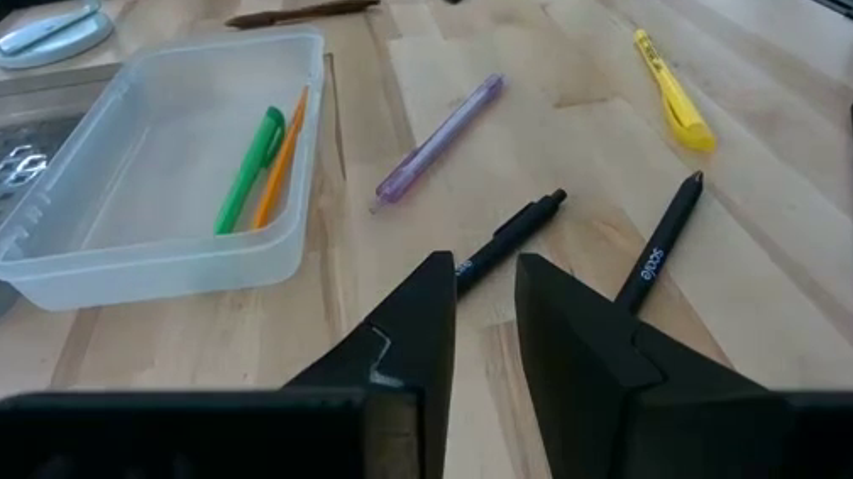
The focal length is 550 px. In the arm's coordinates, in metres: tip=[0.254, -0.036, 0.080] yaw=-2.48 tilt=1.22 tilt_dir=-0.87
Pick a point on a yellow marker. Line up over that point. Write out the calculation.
Yellow marker: at (671, 90)
Going straight down, the gripper lands: below the image
Offset right in the image ~ 0.123 m
Offset up in the image ~ 0.223 m
Image right, in the arm's axes = (cos(yaw), sin(yaw)) = (cos(-2.48), sin(-2.48)) = (-0.789, -0.614)
Image up, in the arm's axes = (-sin(yaw), cos(yaw)) = (0.614, -0.789)
Move = offset right * image right + offset up * image up = 0.123 * (-0.789, -0.614) + 0.223 * (0.614, -0.789) = (0.040, -0.251) m
New position = tip + move = (0.254, -0.036) + (0.040, -0.251) = (0.294, -0.287) m
Length of the move = sqrt(0.040**2 + (-0.251)**2) = 0.254 m
Already lined up (within 0.02 m)? 0.254 >= 0.02, so no
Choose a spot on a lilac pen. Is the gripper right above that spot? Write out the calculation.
Lilac pen: at (439, 139)
Going straight down, the gripper lands: below the image
Offset right in the image ~ -0.021 m
Offset up in the image ~ 0.196 m
Image right, in the arm's axes = (cos(yaw), sin(yaw)) = (cos(-2.48), sin(-2.48)) = (-0.789, -0.614)
Image up, in the arm's axes = (-sin(yaw), cos(yaw)) = (0.614, -0.789)
Move = offset right * image right + offset up * image up = -0.021 * (-0.789, -0.614) + 0.196 * (0.614, -0.789) = (0.137, -0.142) m
New position = tip + move = (0.254, -0.036) + (0.137, -0.142) = (0.391, -0.178) m
Length of the move = sqrt(0.137**2 + (-0.142)**2) = 0.197 m
Lined up (within 0.02 m)? 0.197 >= 0.02, so no
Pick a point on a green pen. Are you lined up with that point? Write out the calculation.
Green pen: at (251, 166)
Going straight down, the gripper lands: below the image
Offset right in the image ~ -0.131 m
Offset up in the image ~ 0.180 m
Image right, in the arm's axes = (cos(yaw), sin(yaw)) = (cos(-2.48), sin(-2.48)) = (-0.789, -0.614)
Image up, in the arm's axes = (-sin(yaw), cos(yaw)) = (0.614, -0.789)
Move = offset right * image right + offset up * image up = -0.131 * (-0.789, -0.614) + 0.180 * (0.614, -0.789) = (0.214, -0.062) m
New position = tip + move = (0.254, -0.036) + (0.214, -0.062) = (0.468, -0.098) m
Length of the move = sqrt(0.214**2 + (-0.062)**2) = 0.223 m
Lined up (within 0.02 m)? 0.223 >= 0.02, so no
